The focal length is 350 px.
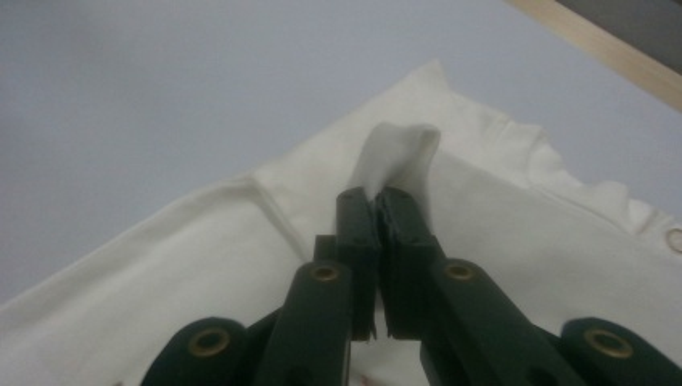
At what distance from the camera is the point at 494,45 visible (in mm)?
257

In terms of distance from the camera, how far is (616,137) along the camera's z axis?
0.739 feet

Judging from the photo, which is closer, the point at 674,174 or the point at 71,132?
the point at 71,132

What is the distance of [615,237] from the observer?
16.5 centimetres

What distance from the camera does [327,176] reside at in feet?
0.561

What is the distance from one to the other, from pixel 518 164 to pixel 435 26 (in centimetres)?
13.4

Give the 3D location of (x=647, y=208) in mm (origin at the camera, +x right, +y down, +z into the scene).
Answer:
(159, 8, 179)

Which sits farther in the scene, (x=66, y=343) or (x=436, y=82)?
(x=436, y=82)

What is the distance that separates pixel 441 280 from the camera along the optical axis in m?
0.068

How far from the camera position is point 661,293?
154 millimetres

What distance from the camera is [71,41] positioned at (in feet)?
0.662

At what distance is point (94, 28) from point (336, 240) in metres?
0.226

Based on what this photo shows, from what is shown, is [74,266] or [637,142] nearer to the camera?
[74,266]

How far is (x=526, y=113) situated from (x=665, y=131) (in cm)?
10.0

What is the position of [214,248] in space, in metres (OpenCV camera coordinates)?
(-0.054, 0.023, 0.149)

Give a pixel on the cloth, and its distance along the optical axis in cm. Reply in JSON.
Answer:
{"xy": [398, 158], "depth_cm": 11.8}

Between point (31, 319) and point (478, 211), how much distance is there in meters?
0.188

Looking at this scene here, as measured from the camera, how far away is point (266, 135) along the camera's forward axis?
18.7cm
